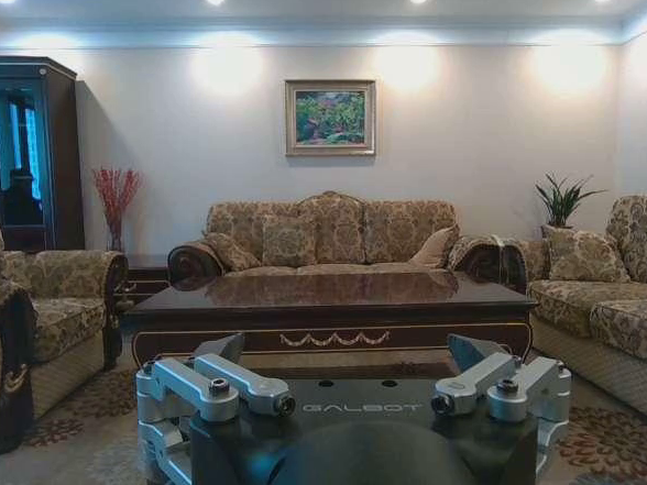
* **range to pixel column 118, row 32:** 3.65 m
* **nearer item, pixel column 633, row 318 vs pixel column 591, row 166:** Pixel column 633, row 318
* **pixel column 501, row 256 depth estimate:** 2.94 m
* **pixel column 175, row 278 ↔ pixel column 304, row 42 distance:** 2.28 m
